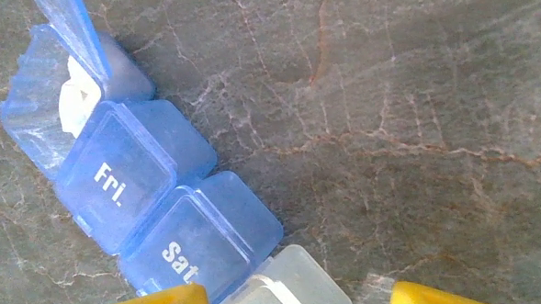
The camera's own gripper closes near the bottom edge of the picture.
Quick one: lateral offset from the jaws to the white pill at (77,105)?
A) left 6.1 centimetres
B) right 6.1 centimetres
A
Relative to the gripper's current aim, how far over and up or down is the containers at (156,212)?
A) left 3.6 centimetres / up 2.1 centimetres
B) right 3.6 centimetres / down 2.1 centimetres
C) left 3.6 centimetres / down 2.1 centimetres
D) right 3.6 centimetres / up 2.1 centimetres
A
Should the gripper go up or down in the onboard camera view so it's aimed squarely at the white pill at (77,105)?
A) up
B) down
A
